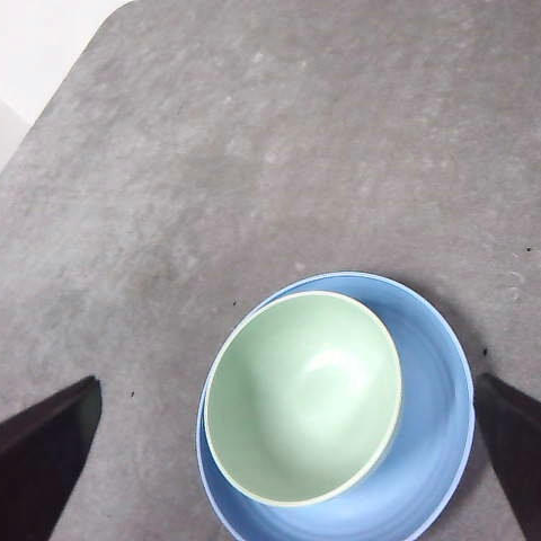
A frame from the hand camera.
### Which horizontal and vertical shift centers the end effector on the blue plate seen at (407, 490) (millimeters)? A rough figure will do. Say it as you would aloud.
Right seventy-three millimetres / down one hundred sixty-eight millimetres

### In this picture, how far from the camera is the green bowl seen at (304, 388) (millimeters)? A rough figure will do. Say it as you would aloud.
Three hundred seventy-eight millimetres

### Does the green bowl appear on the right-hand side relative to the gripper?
Yes

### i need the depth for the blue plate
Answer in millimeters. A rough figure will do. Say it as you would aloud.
Three hundred twelve millimetres

